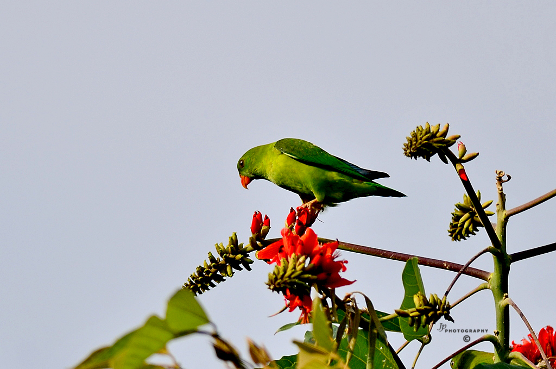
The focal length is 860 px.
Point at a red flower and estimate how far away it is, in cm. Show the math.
Location: (314, 260)
Edges: (291, 208), (308, 321)
Span in the image = sqrt((308 - 291)^2 + (321 - 208)^2) = 114 px
True span: about 8.2 cm
Depth = focal length * true span / span in the image = 860 * 8.2 / 114 = 61.9 cm
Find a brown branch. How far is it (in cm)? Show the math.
Location: (409, 256)
Edges: (320, 238), (488, 275)
Span in the image = sqrt((488 - 320)^2 + (275 - 238)^2) = 172 px
True span: about 14.5 cm
Depth = focal length * true span / span in the image = 860 * 14.5 / 172 = 72.5 cm
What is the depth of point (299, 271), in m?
0.582
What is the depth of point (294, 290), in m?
0.585
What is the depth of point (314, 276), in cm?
58.8
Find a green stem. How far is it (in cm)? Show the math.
Location: (501, 277)
Edges: (499, 170), (503, 361)
Span in the image = sqrt((503 - 499)^2 + (361 - 170)^2) = 191 px
True span: about 15.8 cm
Depth = focal length * true span / span in the image = 860 * 15.8 / 191 = 71.1 cm
